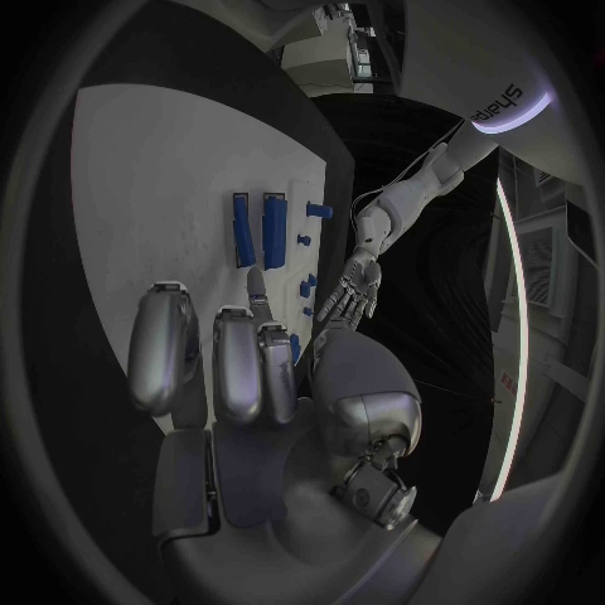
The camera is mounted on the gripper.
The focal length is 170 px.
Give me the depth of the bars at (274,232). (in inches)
The camera is 6.6 inches from the bars at (274,232).
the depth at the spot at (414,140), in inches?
Its depth is about 33.4 inches.
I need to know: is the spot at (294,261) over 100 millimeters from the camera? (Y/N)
Y
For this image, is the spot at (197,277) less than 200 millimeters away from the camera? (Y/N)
Y
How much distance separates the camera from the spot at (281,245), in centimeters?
18.1 centimeters, roughly.
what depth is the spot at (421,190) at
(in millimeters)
Estimated at 376 millimeters.
